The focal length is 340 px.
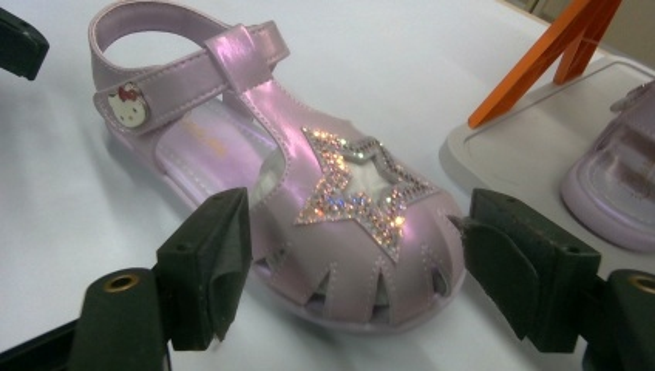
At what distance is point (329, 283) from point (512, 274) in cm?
5.2

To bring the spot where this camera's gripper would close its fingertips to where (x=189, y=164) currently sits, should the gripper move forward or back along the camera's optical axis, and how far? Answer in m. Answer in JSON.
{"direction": "forward", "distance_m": 0.033}

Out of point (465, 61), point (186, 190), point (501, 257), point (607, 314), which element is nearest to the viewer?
point (607, 314)

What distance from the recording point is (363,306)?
107mm

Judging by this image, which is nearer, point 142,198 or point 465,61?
point 142,198

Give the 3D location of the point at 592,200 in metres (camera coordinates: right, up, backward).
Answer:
(0.124, -0.007, -0.156)

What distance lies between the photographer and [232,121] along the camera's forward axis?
0.535 feet

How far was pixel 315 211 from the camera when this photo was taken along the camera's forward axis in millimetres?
106

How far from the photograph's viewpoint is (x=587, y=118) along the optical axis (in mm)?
228

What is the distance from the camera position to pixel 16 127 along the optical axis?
16.8 cm

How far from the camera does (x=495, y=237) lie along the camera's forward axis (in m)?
0.08

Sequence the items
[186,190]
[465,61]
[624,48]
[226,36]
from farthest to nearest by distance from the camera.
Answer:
[624,48]
[465,61]
[186,190]
[226,36]

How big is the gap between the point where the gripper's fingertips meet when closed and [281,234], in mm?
25

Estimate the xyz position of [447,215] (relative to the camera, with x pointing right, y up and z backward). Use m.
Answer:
(0.041, -0.010, -0.114)

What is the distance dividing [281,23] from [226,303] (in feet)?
0.84

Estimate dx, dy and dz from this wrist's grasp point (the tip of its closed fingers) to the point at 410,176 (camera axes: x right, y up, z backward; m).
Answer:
(0.020, 0.009, -0.005)

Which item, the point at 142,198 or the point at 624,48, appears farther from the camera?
the point at 624,48

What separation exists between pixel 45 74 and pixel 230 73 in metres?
0.16

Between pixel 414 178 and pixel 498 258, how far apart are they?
0.142 ft

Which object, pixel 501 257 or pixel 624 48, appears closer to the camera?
pixel 501 257

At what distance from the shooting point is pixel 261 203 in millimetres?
111

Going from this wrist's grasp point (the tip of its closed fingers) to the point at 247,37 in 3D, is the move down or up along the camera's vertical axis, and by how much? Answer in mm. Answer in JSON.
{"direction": "up", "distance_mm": 58}

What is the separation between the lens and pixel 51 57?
20.6 cm

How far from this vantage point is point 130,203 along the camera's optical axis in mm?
149

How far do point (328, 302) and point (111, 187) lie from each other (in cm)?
11.4

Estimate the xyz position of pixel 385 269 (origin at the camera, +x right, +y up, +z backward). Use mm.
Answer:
(18, -26, -104)

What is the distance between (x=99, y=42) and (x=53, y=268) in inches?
3.43
